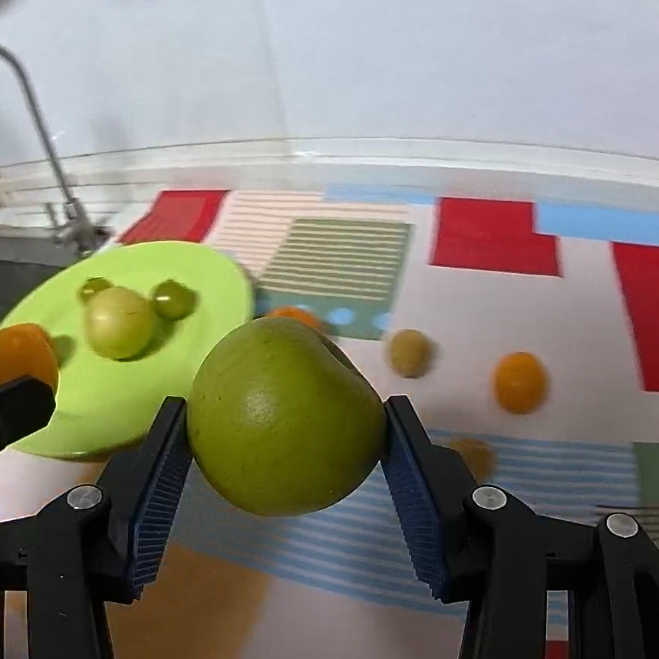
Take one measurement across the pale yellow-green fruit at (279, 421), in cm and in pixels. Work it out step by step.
True span: about 4.7 cm
Opposite edges: (214, 348), (346, 496)
Span in pixels = sqrt((346 - 214)^2 + (496 - 348)^2) = 198 px
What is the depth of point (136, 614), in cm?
17.3
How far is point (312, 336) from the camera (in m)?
0.111
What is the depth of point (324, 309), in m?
0.330
